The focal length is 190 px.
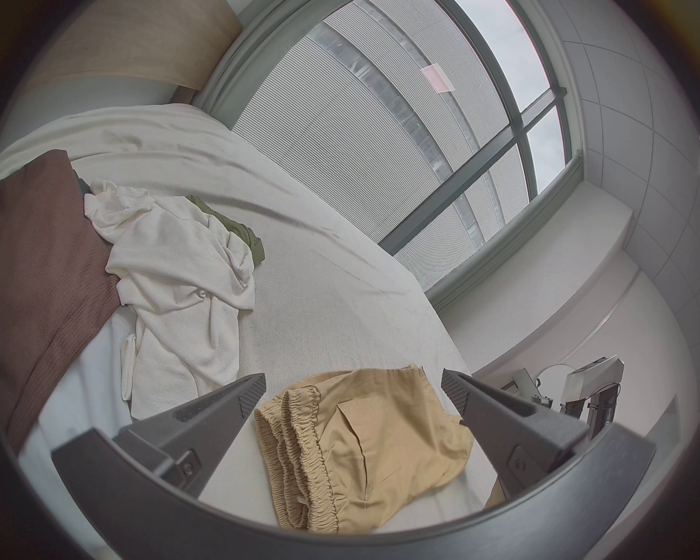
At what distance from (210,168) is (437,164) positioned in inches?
55.09

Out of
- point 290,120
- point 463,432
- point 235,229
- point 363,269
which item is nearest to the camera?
point 235,229

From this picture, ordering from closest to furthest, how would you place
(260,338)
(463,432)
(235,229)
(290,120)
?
1. (260,338)
2. (235,229)
3. (463,432)
4. (290,120)

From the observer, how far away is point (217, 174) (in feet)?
1.23

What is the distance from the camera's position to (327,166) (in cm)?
103.3

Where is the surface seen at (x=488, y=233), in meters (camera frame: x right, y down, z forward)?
(1.341, -0.451, 1.528)

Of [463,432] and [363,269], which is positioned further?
[363,269]

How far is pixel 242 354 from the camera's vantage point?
0.19m

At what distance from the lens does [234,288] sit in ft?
0.70

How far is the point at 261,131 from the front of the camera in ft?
2.64

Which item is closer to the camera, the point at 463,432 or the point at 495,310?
the point at 463,432

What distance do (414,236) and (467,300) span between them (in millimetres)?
1052

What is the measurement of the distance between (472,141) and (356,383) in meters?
1.73

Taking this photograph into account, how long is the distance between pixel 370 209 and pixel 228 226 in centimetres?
117.7

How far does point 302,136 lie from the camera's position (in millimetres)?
886

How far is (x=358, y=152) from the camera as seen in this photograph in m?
1.02

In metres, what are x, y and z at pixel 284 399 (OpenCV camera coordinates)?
(-0.058, 0.109, 0.148)

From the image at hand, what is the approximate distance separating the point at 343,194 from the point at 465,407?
1.28 m

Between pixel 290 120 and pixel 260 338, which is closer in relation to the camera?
pixel 260 338

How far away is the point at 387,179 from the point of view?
1185 mm

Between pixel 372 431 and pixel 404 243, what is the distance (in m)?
1.38

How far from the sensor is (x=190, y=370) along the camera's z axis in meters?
0.12

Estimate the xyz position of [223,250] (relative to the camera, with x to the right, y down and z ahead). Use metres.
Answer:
(-0.166, -0.039, 0.219)
